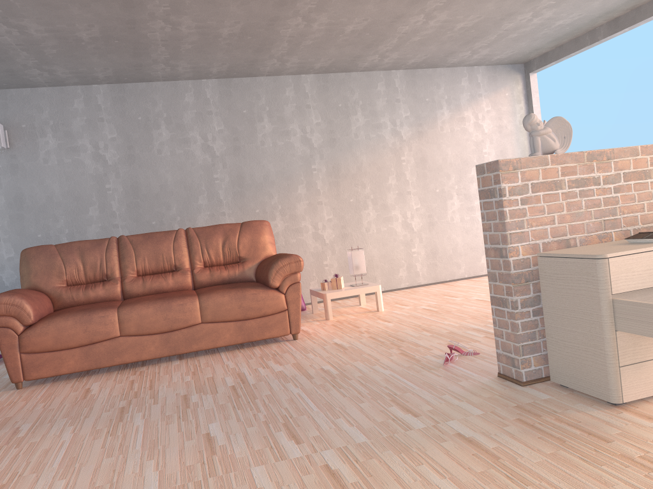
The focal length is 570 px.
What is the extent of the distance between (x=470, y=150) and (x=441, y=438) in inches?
197

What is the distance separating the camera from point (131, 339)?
3.97 m

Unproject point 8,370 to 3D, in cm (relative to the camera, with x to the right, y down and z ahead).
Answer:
(-211, 84, 376)

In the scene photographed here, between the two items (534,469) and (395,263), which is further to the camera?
(395,263)

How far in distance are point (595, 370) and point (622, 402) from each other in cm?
15

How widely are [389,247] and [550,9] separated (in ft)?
9.22

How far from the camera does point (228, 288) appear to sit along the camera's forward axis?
431 cm

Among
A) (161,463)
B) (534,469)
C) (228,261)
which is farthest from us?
(228,261)

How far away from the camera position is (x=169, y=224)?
225 inches

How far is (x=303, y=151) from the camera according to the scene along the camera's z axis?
20.0 ft

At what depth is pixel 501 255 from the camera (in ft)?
8.72

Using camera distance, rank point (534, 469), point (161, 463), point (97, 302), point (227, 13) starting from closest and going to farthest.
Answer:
1. point (534, 469)
2. point (161, 463)
3. point (227, 13)
4. point (97, 302)

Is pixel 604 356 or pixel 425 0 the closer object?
pixel 604 356

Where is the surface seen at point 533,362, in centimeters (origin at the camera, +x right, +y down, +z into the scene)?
(97, 55, 264)

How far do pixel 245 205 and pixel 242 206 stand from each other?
0.03 m

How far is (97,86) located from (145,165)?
88cm

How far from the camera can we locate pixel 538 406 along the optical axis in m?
2.35

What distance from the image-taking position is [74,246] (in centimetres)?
462

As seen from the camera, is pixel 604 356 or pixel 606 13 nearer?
pixel 604 356

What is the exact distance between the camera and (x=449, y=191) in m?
6.56

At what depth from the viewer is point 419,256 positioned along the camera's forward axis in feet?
21.2

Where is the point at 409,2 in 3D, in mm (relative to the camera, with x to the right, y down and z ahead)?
(643, -1869, 4367)

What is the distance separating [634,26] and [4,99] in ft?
19.5
